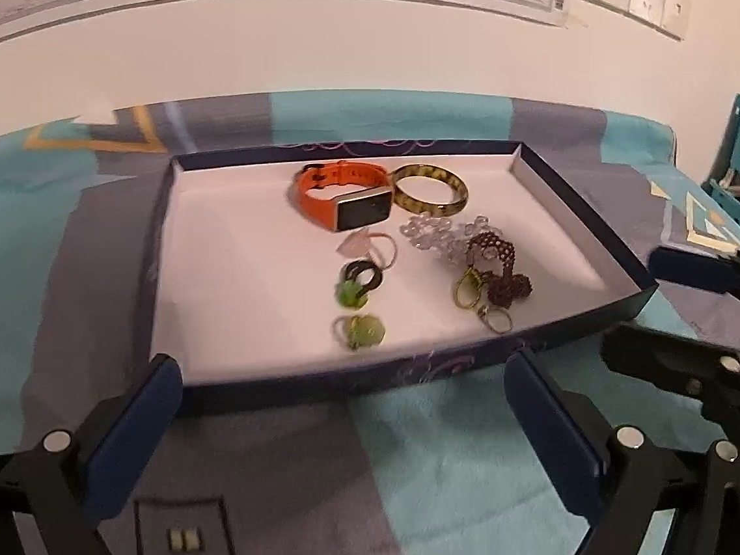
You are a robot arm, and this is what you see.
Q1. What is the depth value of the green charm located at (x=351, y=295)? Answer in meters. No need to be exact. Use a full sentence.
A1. Along the camera's viewing axis, the green charm located at (x=351, y=295) is 0.21 meters out.

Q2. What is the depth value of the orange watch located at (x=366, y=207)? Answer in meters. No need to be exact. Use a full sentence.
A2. Along the camera's viewing axis, the orange watch located at (x=366, y=207) is 0.26 meters out.

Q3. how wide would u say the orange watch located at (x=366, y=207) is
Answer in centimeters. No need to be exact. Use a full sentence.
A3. The estimated width of the orange watch located at (x=366, y=207) is 6 centimeters.

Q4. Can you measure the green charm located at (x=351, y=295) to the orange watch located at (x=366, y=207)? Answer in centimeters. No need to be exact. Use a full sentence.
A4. Measured in 3D, the distance from the green charm located at (x=351, y=295) to the orange watch located at (x=366, y=207) is 7 centimeters.

